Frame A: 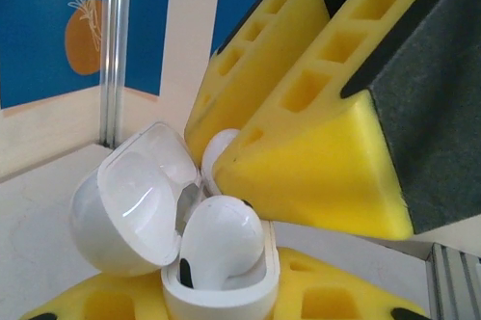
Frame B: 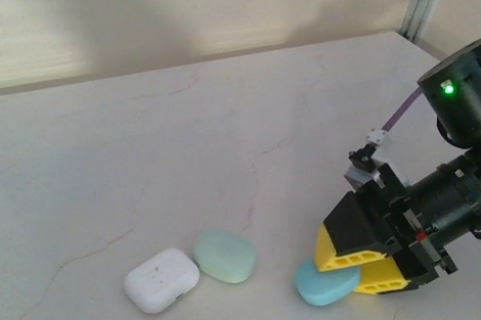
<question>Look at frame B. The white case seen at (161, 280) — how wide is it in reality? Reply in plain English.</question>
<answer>Roughly 0.042 m.</answer>
